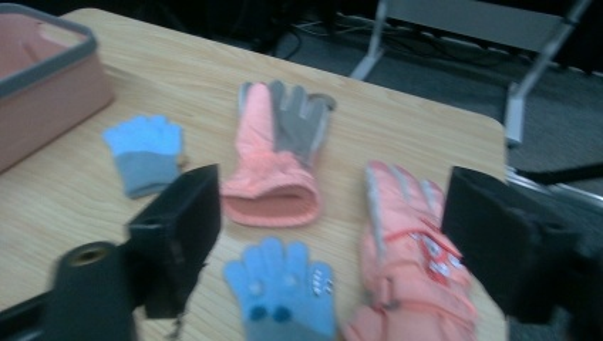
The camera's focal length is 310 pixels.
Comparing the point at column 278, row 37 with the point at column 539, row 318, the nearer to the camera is the point at column 539, row 318.
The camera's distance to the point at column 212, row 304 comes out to 252 millimetres.
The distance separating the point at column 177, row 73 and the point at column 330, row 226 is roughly 351 millimetres.
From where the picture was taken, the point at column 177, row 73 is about 481 millimetres away.
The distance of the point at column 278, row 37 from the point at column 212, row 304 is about 1804 millimetres.
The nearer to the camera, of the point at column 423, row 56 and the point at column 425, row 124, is the point at column 425, row 124.
